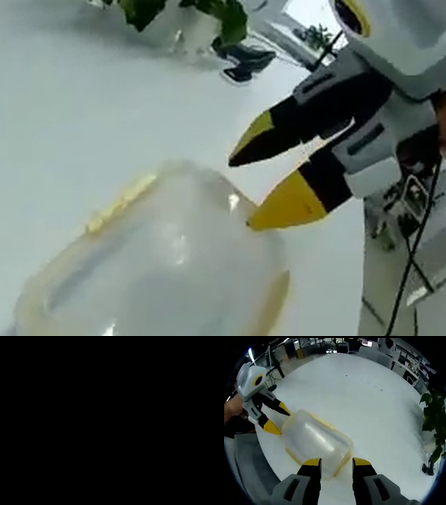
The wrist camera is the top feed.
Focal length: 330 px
What depth would a depth sensor at the camera report for the spot at (376, 228) in cm? 287.8
Depth comparison between the spot at (312, 322) and the spot at (108, 109): which is farther? spot at (108, 109)
Does the gap between the lens and the spot at (168, 51) exceed 87 centimetres? No
How far apart, point to point, are the spot at (246, 162) and the spot at (168, 51) in cm? 46.5
